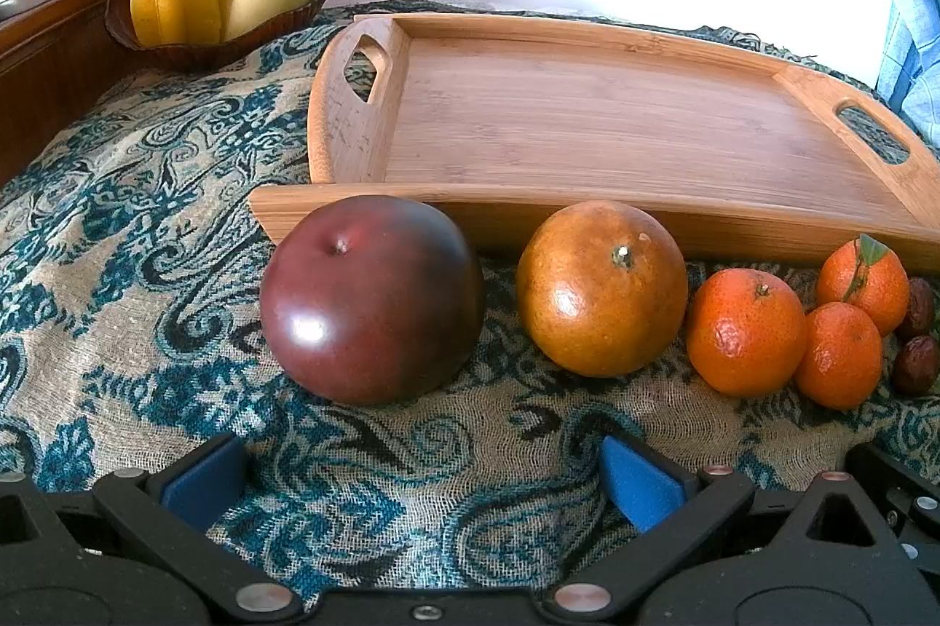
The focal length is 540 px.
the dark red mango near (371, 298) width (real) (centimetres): 6.2
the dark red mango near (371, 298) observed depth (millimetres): 136
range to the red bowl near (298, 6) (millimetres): 391
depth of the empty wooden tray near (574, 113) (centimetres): 26.9
